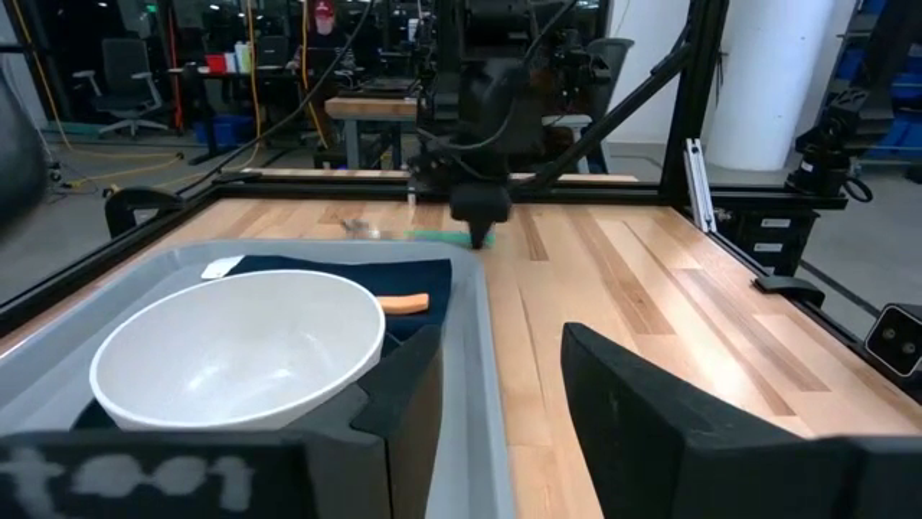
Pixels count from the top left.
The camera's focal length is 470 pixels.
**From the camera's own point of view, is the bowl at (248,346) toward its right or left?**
left

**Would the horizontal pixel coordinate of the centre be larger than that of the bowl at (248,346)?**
yes

